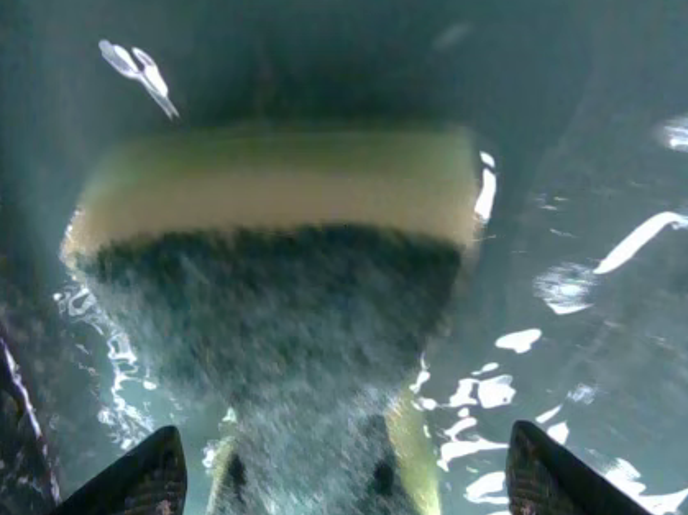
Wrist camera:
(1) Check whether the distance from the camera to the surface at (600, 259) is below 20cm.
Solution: yes
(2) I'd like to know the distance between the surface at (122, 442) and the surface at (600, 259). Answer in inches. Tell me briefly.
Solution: As the crow flies, the surface at (122, 442) to the surface at (600, 259) is 4.5in.
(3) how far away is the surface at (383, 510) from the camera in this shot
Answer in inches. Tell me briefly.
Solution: From where the picture was taken, the surface at (383, 510) is about 3.7in away.
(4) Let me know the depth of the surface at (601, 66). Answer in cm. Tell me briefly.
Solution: The depth of the surface at (601, 66) is 6.9cm.
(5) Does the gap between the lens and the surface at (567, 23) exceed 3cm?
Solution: yes
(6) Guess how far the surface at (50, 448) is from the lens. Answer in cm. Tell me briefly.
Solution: The range from the camera to the surface at (50, 448) is 12.6cm.
